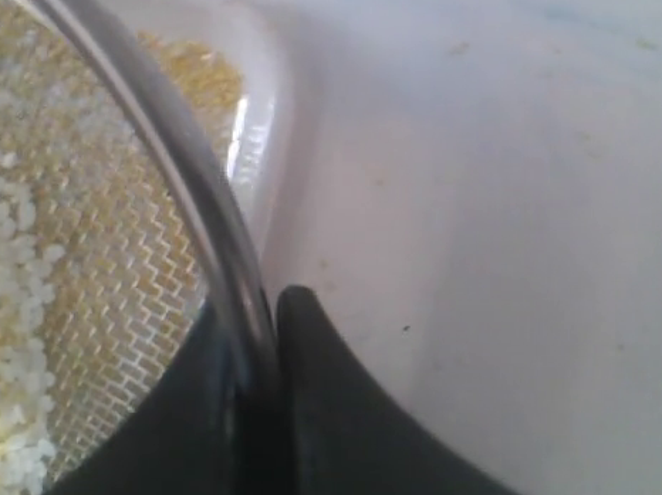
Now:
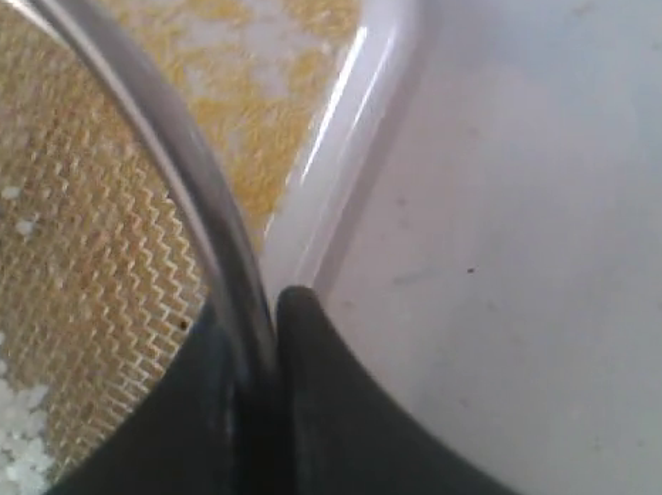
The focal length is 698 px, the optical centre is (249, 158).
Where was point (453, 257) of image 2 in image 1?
[388, 318]
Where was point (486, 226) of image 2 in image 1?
[416, 279]
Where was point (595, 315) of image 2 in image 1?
[552, 361]
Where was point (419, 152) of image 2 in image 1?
[332, 211]
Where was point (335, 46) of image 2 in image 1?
[226, 114]
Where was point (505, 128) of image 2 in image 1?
[415, 173]
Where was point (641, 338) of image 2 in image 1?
[607, 380]
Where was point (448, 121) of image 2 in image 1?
[355, 174]
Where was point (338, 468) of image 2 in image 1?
on the gripper
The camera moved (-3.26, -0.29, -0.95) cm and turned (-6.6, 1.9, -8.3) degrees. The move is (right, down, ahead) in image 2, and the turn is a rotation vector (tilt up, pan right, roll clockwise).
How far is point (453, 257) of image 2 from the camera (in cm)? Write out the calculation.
Same point in image 1: (388, 318)
Lens distortion: small
Corrected for the turn = (388, 318) rotated by (6.6, -1.9, 8.3) degrees = (343, 251)
Disparity in x = 343 - 453 = -110 px
Pixels from centre = 343 - 249 = 94 px
Depth = (focal length * move right - pixels from centre * move ahead) / disparity = (698 * (-3.26) - 94 * (-0.95)) / (-110) = (-2275.48 - (-89.3)) / (-110) = -2186.18 / (-110) = 19.9 cm
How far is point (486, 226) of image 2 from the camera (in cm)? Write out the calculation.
Same point in image 1: (416, 279)
Lens distortion: small
Corrected for the turn = (416, 279) rotated by (6.6, -1.9, 8.3) degrees = (376, 218)
Disparity in x = 376 - 486 = -110 px
Pixels from centre = 376 - 249 = 127 px
Depth = (focal length * move right - pixels from centre * move ahead) / disparity = (698 * (-3.26) - 127 * (-0.95)) / (-110) = (-2275.48 - (-120.65)) / (-110) = -2154.83 / (-110) = 19.6 cm
